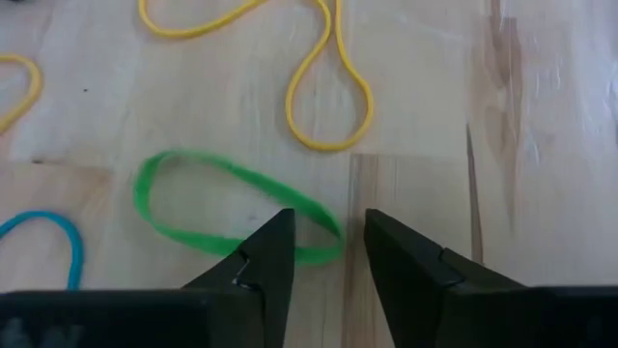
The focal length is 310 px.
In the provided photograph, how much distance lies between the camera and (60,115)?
0.123m

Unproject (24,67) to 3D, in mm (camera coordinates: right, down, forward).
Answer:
(-116, -43, 128)

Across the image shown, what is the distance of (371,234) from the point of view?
0.331ft

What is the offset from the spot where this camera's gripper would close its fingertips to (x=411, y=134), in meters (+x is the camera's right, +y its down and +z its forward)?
(0.028, -0.033, 0.008)

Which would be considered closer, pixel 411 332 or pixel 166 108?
pixel 411 332

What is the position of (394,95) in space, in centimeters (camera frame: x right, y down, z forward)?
(3.3, -3.0, 12.1)

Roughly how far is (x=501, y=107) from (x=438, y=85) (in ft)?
0.082

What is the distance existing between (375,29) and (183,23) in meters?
0.080

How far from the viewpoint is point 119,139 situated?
0.120m

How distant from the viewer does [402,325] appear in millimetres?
78

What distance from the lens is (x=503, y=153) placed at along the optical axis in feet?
0.376

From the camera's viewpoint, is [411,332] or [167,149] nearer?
[411,332]

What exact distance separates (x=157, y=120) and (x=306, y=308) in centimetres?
8.9

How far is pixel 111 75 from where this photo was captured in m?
0.126

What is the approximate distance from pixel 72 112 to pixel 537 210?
178mm

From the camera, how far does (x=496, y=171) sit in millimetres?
113

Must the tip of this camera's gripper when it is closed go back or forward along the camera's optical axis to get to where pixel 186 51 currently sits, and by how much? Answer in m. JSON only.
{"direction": "forward", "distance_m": 0.019}

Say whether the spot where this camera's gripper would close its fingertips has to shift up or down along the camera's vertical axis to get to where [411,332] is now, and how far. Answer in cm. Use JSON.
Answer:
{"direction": "down", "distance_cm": 1.9}

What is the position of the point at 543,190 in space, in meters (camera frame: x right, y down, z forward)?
(0.084, 0.007, 0.111)

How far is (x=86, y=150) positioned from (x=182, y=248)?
0.055 metres

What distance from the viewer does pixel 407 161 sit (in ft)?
0.377

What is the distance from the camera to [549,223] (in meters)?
0.108

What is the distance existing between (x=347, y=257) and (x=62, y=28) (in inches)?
5.91

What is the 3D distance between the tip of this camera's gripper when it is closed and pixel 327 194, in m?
0.012
